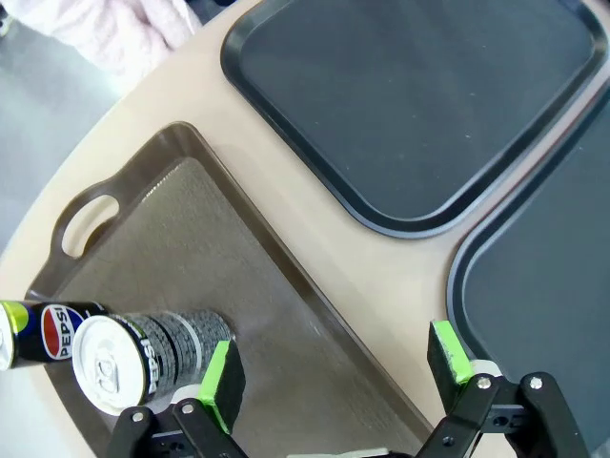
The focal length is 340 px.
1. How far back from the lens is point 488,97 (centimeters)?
23.7 cm
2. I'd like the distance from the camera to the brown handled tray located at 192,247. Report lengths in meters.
0.267 m
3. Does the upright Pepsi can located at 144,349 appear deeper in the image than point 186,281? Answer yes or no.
no
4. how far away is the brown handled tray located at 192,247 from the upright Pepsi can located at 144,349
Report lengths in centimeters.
13.0 cm
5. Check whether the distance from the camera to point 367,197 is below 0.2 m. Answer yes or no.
no
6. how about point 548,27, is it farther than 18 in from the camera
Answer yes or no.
no
